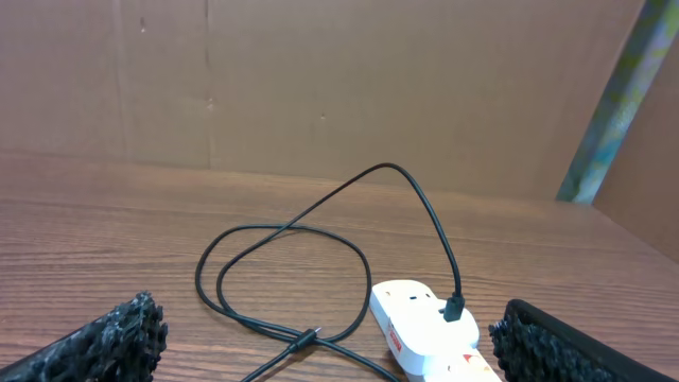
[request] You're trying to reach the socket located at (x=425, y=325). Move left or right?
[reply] I'd say right.
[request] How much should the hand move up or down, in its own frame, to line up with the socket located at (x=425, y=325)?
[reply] Jog 13.6 cm down.
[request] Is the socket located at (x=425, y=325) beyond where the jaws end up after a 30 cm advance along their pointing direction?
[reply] no
